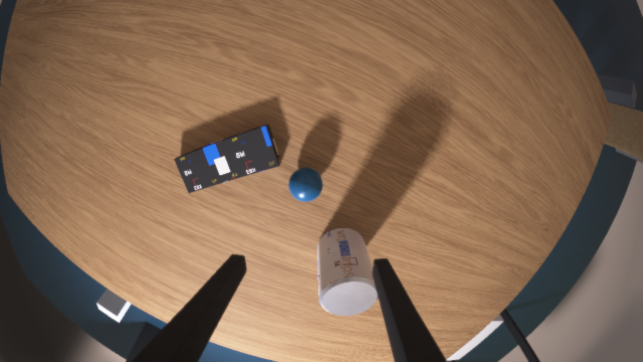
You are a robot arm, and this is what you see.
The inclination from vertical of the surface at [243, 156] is 90 degrees.
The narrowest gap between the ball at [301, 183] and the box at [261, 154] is 1.8cm.
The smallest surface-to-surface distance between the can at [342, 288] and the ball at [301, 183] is 6.5cm.
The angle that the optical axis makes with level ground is 68 degrees.
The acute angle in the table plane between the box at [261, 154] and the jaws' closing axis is 15 degrees.
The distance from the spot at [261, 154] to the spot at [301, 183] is 6.2cm.
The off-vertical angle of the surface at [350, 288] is 90 degrees.
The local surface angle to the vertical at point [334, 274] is 0 degrees.
